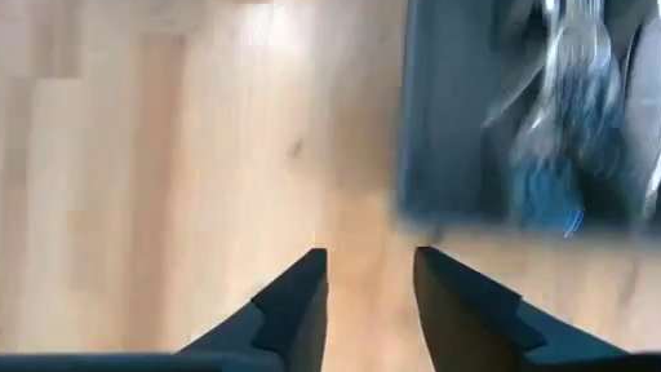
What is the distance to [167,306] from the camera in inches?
10.67

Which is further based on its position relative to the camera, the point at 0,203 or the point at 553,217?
the point at 0,203

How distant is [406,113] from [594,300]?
159 mm

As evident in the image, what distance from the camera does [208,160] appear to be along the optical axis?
0.268m

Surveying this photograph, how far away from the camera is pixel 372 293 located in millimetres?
258

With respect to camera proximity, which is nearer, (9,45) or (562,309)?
(562,309)

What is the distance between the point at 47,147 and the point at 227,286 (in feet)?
0.500

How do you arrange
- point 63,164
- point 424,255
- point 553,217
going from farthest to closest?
1. point 63,164
2. point 553,217
3. point 424,255

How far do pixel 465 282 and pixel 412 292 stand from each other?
0.597 feet

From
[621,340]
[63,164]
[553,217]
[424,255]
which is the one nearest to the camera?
[424,255]

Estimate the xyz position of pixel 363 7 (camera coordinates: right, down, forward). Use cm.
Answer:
(2.0, -10.9, 25.8)

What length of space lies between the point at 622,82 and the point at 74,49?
1.111 ft

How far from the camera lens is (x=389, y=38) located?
256 mm

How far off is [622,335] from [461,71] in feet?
0.606

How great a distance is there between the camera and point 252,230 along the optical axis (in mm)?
265

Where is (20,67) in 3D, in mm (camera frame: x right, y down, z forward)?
(-207, -79, 280)

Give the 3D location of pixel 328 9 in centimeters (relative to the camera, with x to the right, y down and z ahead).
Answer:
(-0.1, -10.9, 26.0)

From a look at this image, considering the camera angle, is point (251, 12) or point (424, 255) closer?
point (424, 255)

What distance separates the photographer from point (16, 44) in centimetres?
28.0

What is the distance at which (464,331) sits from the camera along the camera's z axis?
7.5cm

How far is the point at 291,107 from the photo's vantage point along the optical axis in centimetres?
26.3

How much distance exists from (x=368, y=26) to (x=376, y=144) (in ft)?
0.236

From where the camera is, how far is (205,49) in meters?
0.268
